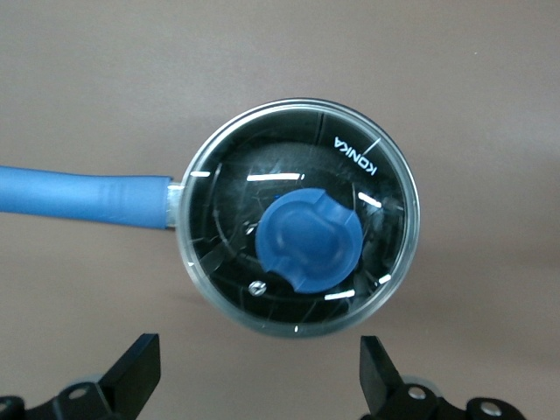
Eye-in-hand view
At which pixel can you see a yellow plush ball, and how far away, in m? This photo doesn't show any yellow plush ball.
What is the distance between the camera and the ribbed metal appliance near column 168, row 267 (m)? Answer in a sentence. I can't tell, because I don't see any ribbed metal appliance.
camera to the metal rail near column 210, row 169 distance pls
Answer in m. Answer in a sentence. This photo doesn't show any metal rail.
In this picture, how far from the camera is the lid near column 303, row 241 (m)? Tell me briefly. 0.191 metres or so.
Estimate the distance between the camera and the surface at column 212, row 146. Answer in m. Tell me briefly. Roughly 0.228 metres.
